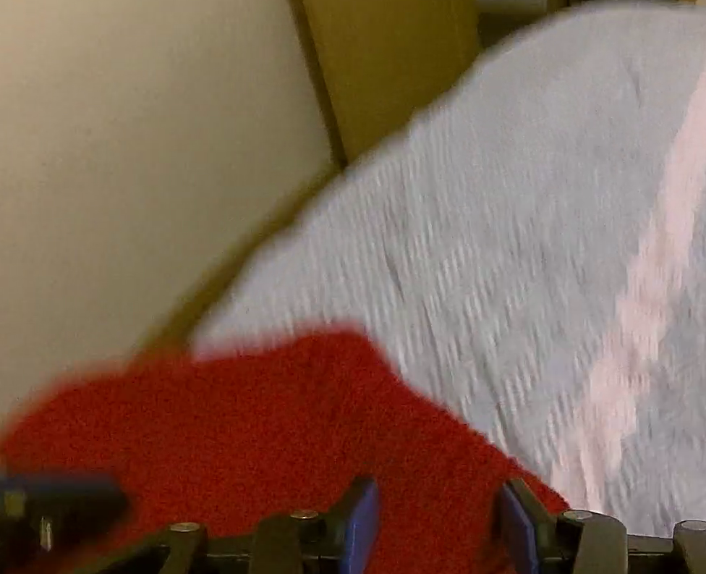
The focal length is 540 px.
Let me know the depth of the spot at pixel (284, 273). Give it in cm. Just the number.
33.5
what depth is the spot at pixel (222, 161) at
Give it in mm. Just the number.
1356
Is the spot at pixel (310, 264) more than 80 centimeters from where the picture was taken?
nope
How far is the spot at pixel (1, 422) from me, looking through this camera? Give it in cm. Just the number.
97.2
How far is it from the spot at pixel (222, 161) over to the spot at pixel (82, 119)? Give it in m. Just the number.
0.419
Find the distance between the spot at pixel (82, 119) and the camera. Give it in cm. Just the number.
101.6
